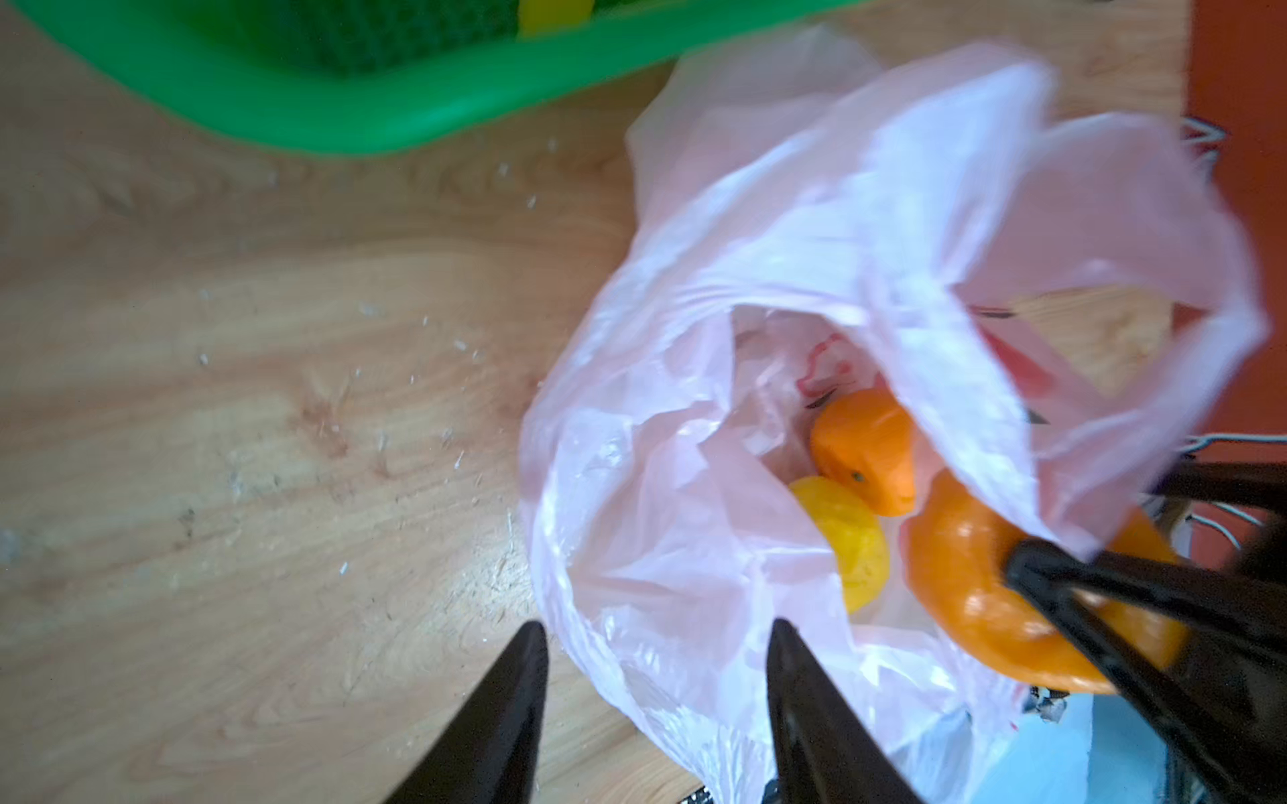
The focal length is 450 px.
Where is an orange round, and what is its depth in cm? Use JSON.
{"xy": [865, 428], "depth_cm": 26.2}
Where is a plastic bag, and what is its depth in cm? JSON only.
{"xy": [860, 202], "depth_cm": 10.0}
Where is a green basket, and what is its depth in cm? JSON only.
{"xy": [234, 54], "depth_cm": 10.5}
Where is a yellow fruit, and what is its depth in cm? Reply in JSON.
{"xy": [833, 506], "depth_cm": 25.2}
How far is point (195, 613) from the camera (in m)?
0.189
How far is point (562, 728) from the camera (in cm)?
26.1
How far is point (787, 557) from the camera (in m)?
0.161
